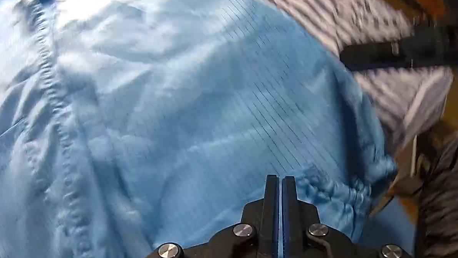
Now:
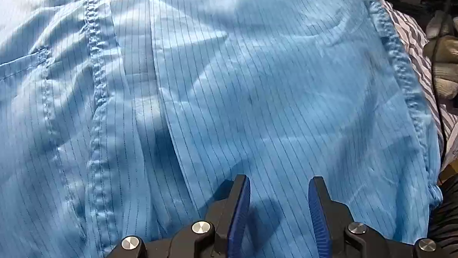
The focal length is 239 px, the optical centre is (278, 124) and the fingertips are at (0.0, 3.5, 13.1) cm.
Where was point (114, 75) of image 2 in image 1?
[70, 127]
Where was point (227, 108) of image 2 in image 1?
[158, 132]
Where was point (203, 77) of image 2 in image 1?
[137, 110]
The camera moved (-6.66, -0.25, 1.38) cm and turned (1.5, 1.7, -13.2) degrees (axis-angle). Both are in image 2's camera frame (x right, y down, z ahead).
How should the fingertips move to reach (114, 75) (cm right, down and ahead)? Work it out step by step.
Match in image 1: (70, 127)
Lens distortion: too large to triangulate
Estimated depth ≈ 12.1 cm
Right of the camera ≈ -10.2 cm
Down from the camera ≈ -3.0 cm
Offset = (right, down, depth) - fingertips = (-10.2, -3.0, 12.1) - (0.0, 3.5, 13.1) = (-10.2, -6.5, -1.0) cm
Would the fingertips close on that exact spot? no
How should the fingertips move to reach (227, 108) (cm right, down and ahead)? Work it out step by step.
Match in image 1: (158, 132)
Lens distortion: too large to triangulate
Estimated depth ≈ 14.3 cm
Right of the camera = (x - centre x) · depth / focal length = (227 - 278) · 14.3 / 239 = -3.1 cm
Down from the camera = (y - centre y) · depth / focal length = (108 - 124) · 14.3 / 239 = -1.0 cm
Offset = (right, down, depth) - fingertips = (-3.1, -1.0, 14.3) - (0.0, 3.5, 13.1) = (-3.1, -4.5, 1.2) cm
Would the fingertips close on that exact spot? no
